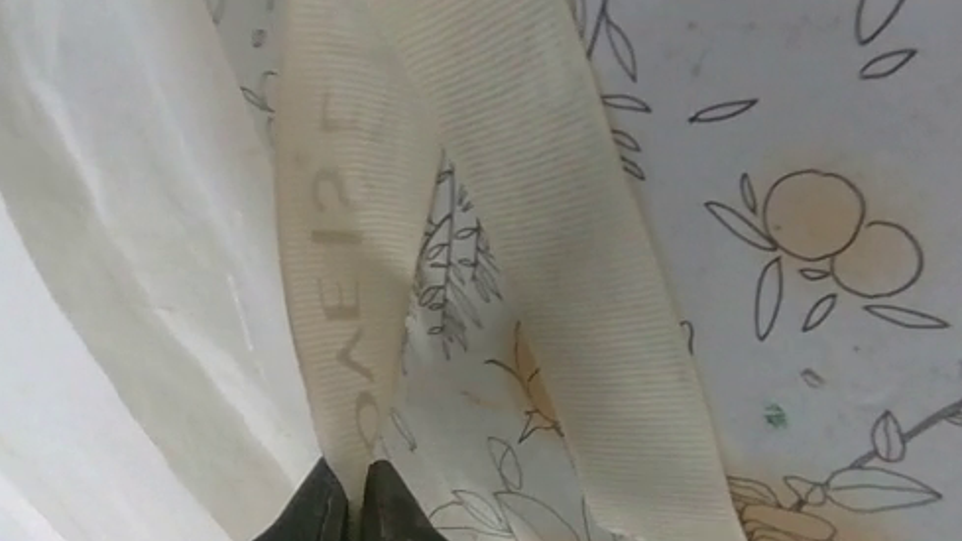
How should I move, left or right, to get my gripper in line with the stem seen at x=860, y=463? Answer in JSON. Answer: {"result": "right"}
